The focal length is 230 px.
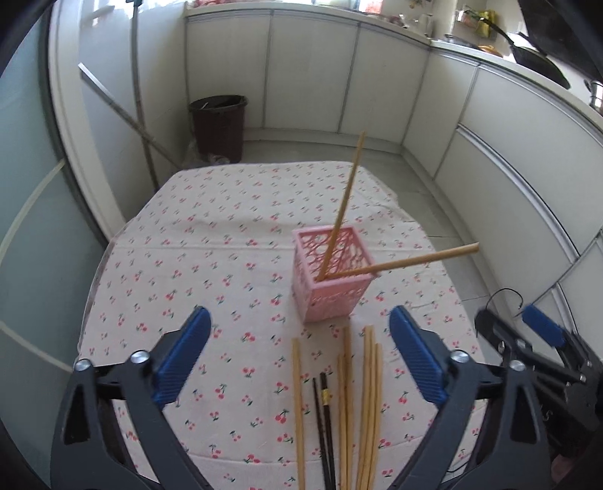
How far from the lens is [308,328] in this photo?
0.287 meters

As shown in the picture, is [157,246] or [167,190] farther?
[167,190]

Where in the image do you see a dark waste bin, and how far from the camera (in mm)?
(221, 126), 807 mm

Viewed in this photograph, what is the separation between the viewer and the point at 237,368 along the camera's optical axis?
0.795 ft

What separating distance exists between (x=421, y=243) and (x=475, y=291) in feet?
1.678

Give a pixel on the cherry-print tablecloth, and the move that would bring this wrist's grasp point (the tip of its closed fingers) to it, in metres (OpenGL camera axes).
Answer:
(211, 241), offset (-0.146, 0.043, -0.232)

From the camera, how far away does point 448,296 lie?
0.338 metres

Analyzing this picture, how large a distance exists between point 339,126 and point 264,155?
43.8 cm

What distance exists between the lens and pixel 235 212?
1.320 feet

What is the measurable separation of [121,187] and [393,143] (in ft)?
4.451

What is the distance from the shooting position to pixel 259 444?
18.4 centimetres

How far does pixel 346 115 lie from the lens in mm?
1075

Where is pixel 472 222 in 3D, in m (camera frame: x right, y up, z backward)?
(0.684, 0.097, -0.741)

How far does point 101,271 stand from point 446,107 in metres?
1.316

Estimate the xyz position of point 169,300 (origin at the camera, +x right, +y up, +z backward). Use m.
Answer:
(-0.186, -0.076, -0.285)

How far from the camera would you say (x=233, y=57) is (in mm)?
776

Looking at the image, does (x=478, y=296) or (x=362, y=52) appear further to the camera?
(x=362, y=52)

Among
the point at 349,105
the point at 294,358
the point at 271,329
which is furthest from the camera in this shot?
the point at 349,105

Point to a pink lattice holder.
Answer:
(330,277)

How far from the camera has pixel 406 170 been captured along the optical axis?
3.850ft
